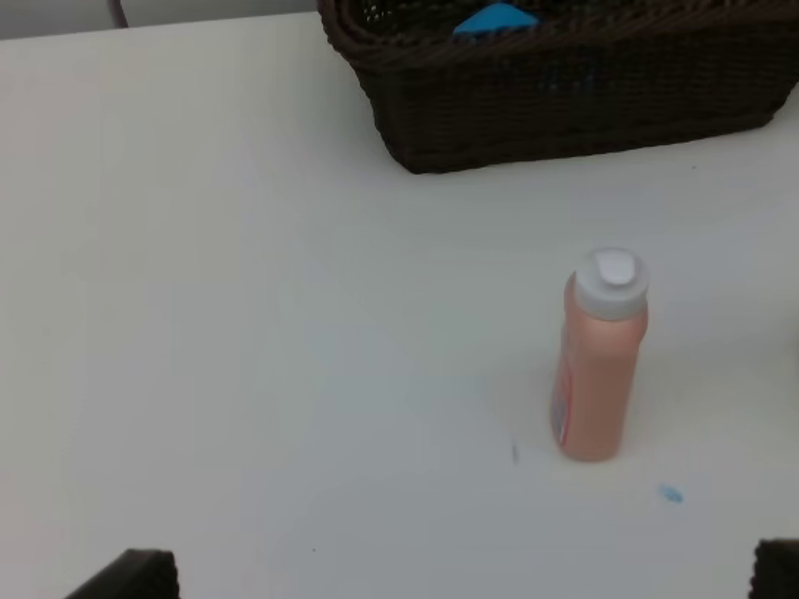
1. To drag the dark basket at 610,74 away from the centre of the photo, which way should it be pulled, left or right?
right
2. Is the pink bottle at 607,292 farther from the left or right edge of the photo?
left
